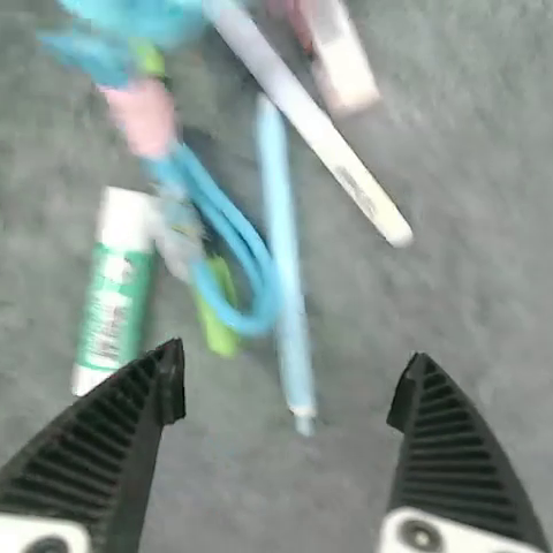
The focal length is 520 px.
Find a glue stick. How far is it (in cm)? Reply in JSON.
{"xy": [108, 346], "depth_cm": 19.8}
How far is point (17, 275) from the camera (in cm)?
20.7
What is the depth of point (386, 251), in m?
0.23
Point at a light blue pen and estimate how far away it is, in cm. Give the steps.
Location: (293, 336)
Edge pixels: (266, 96), (303, 433)
Apparent span = sqrt((303 - 266)^2 + (433 - 96)^2) = 339 px
Real span ≈ 14.7 cm
Depth = focal length * real span / apparent span = 520 * 14.7 / 339 = 22.5 cm
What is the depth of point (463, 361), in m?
0.24
